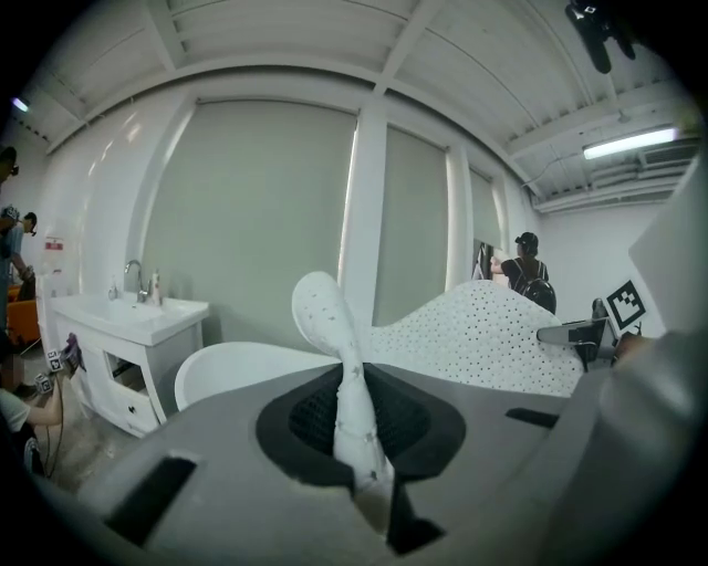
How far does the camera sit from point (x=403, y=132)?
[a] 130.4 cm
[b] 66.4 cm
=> [a] 130.4 cm
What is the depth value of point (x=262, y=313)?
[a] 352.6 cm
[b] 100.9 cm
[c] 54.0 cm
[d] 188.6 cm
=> [b] 100.9 cm
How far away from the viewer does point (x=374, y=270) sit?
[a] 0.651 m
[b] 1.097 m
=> [b] 1.097 m
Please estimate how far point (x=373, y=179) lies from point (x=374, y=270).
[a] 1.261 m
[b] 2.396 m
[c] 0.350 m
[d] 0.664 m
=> [d] 0.664 m
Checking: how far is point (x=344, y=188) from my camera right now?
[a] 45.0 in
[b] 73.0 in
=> [a] 45.0 in
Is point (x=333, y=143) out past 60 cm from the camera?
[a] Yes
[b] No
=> [a] Yes
